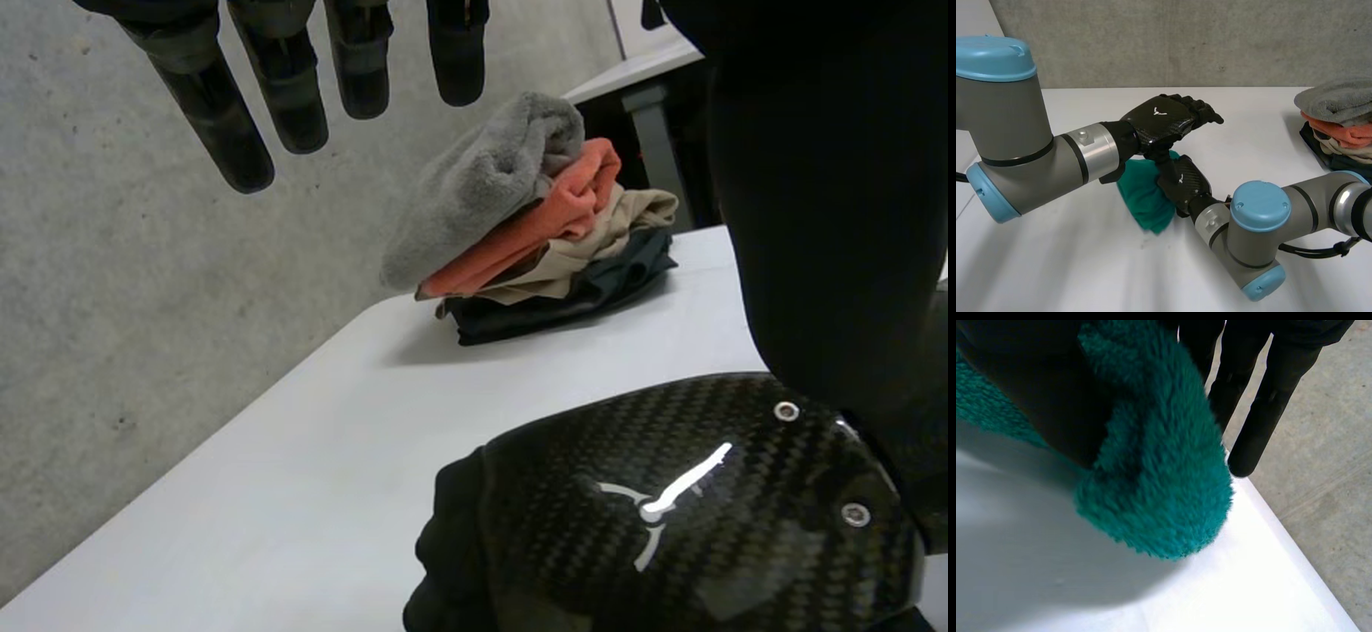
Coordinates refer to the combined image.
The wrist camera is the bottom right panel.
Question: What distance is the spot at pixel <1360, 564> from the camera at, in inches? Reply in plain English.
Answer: Measured from the camera, the spot at pixel <1360, 564> is 20 inches away.

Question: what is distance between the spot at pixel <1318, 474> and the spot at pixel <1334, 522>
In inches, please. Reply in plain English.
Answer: The distance of the spot at pixel <1318, 474> from the spot at pixel <1334, 522> is about 4 inches.

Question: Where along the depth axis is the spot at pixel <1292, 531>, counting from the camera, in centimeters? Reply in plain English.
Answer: The spot at pixel <1292, 531> sits 58 centimeters from the camera.

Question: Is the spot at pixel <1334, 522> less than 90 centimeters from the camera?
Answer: Yes.

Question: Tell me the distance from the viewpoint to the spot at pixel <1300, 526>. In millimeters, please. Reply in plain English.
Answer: Measured from the camera, the spot at pixel <1300, 526> is 576 millimeters away.

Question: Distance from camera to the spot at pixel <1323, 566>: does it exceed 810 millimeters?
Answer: No.

